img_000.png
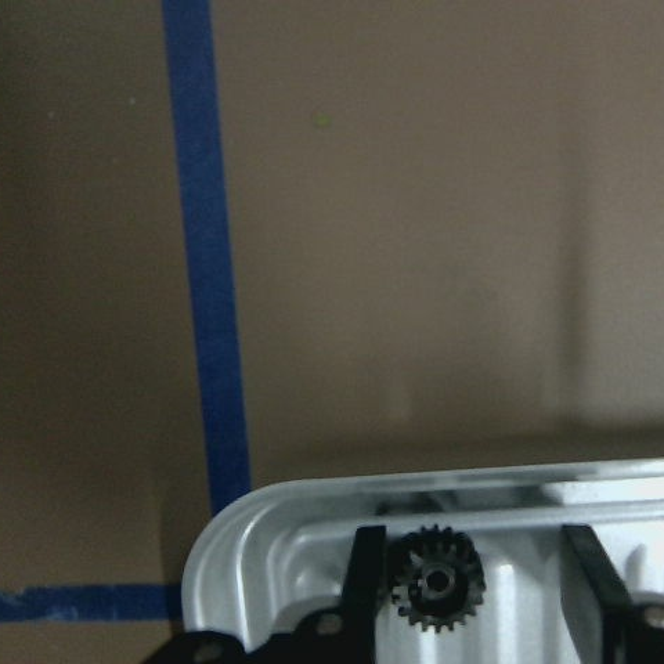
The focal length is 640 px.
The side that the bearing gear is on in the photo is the right.
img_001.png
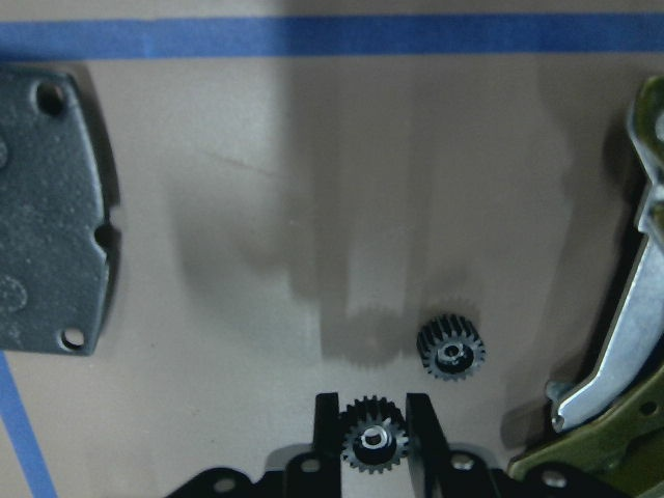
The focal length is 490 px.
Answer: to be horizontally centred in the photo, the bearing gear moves left.
